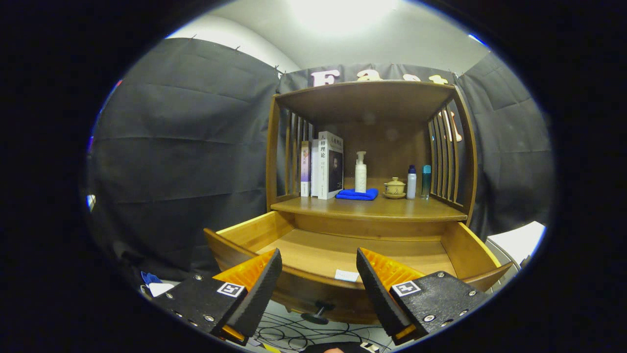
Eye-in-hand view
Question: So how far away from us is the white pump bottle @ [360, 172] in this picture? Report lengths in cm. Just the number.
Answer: 58.7

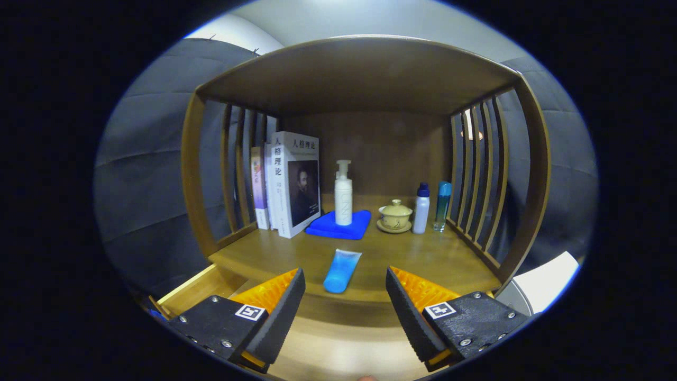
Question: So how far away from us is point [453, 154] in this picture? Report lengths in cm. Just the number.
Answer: 39.7

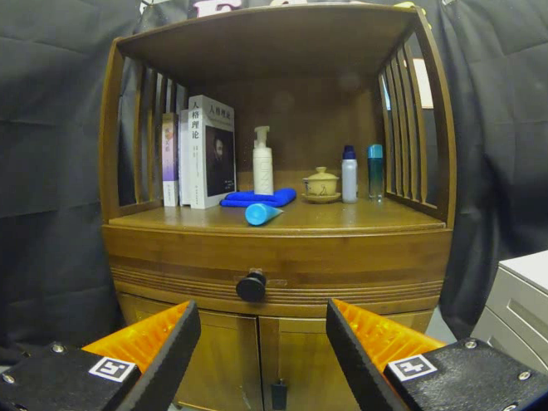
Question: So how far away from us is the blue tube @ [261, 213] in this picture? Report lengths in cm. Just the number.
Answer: 37.4

